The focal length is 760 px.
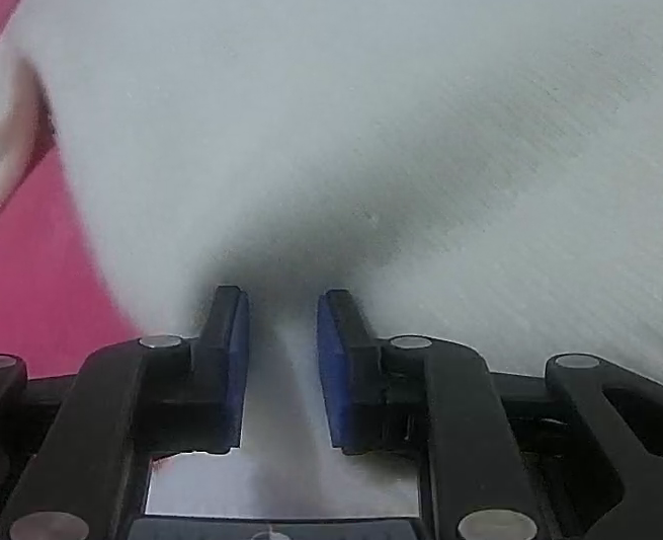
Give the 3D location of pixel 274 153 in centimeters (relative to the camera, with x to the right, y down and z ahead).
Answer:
(-1.3, -2.8, 17.9)

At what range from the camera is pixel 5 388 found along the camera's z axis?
0.292 feet

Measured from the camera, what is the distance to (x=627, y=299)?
0.120 m

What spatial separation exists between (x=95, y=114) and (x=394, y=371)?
163mm

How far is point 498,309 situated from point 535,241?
0.015 metres

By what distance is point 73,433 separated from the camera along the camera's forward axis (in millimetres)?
82

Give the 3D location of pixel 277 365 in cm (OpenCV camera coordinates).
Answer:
(-1.1, 1.9, 15.2)

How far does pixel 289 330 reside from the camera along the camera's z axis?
0.155 m

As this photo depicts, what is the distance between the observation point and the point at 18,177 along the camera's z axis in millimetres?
305

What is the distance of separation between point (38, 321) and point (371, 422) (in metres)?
0.153

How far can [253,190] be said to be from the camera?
174mm

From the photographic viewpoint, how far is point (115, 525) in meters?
0.069

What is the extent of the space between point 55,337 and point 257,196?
3.42 inches

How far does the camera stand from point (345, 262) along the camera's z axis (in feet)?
0.513

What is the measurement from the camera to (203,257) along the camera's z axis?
170 mm

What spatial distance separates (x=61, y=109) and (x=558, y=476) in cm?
21.3

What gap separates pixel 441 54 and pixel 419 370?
9.2 centimetres

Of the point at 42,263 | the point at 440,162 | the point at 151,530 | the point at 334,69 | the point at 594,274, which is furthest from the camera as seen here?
the point at 42,263

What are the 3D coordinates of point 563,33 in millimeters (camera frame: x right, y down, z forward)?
(51, -49, 154)

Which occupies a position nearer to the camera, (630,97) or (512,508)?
(512,508)

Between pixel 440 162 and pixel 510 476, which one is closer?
pixel 510 476

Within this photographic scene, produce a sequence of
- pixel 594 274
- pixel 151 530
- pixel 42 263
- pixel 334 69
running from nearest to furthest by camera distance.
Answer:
pixel 151 530, pixel 594 274, pixel 334 69, pixel 42 263

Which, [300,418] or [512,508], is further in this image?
[300,418]
